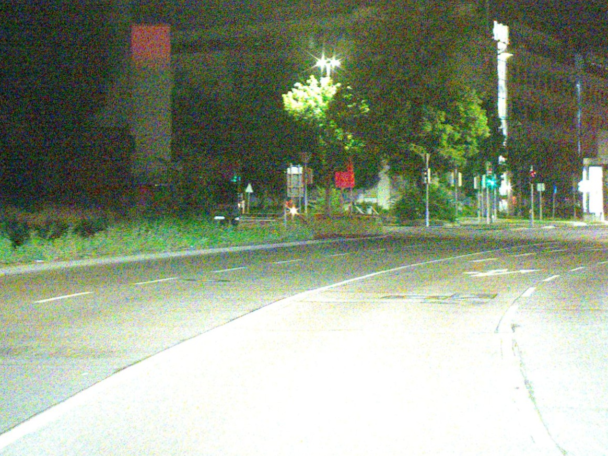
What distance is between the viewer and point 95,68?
190 ft

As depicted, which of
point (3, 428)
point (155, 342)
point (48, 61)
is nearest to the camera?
point (3, 428)

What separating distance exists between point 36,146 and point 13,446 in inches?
1869

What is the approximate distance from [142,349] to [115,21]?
4174cm

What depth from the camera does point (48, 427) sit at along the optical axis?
12.0 metres

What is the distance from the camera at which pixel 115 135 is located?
63945 millimetres

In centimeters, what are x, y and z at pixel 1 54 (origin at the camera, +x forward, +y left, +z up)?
(5592, 948, 541)

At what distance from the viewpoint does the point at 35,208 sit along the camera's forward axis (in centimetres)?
6792

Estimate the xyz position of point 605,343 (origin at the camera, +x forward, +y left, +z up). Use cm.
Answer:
(1999, -335, -128)

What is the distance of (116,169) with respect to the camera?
2763 inches

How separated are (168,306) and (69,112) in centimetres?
3983

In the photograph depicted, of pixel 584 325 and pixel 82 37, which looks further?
pixel 82 37

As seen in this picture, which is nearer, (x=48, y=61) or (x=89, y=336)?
(x=89, y=336)

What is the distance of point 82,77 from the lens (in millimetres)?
58575

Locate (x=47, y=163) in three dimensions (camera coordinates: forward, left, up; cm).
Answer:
(5880, 845, 212)

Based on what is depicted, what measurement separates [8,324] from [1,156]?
34.6m

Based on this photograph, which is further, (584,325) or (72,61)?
(72,61)

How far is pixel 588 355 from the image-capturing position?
1848cm

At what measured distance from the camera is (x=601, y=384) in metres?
15.5

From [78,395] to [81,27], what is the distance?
4453 centimetres

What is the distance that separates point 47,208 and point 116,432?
1870 inches

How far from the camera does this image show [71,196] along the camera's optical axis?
61832mm

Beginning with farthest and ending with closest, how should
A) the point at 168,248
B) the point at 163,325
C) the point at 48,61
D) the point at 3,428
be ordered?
the point at 48,61
the point at 168,248
the point at 163,325
the point at 3,428
